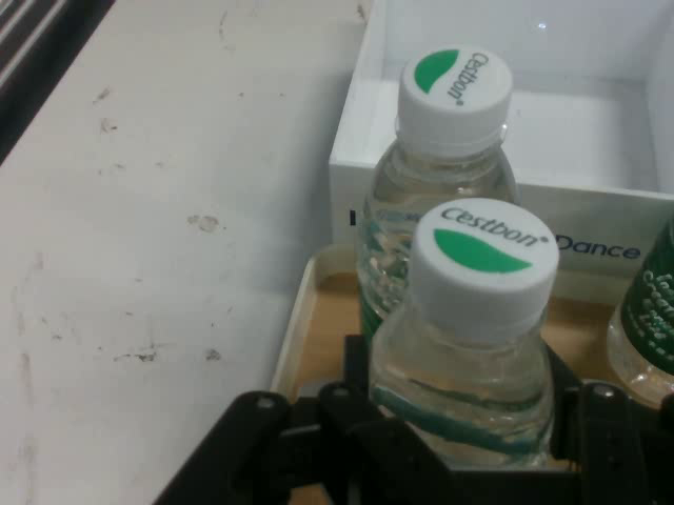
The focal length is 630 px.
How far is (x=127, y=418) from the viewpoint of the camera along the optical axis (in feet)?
1.040

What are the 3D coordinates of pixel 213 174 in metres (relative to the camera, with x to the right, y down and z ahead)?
(-0.081, -0.051, 0.418)

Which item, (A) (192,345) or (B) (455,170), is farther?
(A) (192,345)

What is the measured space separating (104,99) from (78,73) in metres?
0.042

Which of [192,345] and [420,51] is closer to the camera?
[192,345]

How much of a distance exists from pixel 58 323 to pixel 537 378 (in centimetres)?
28.6

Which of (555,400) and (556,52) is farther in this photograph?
(556,52)

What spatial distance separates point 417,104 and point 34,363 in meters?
0.264

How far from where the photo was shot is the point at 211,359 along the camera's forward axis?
33.5cm

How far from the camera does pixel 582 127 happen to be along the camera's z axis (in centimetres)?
42.9

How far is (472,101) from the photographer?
0.170 metres

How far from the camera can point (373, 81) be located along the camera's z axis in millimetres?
418

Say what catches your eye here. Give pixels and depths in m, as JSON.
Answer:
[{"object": "black linkage", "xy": [316, 441], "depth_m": 0.131}]

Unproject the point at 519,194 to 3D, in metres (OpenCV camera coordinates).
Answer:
(0.086, -0.027, 0.302)

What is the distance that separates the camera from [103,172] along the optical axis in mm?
422

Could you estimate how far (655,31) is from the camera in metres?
0.425

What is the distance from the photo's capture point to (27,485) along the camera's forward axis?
0.298 m
